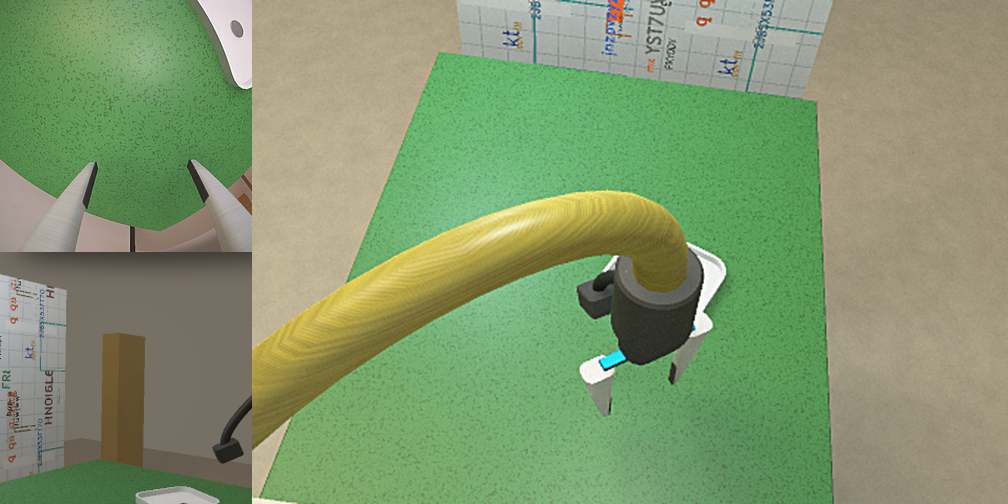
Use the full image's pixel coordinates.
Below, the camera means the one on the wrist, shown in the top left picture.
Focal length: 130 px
The spot at (205, 26) appears at a camera distance of 80 mm.
Depth comparison of the spot at (238, 149) and the coin near (236, 29): the farther is the spot at (238, 149).
The spot at (88, 84) is at a depth of 109 mm.
The z-distance from the camera to the spot at (36, 125) is 127 mm.
Measured from the camera, the closer of the spot at (130, 175) and the spot at (88, 45) is the spot at (88, 45).
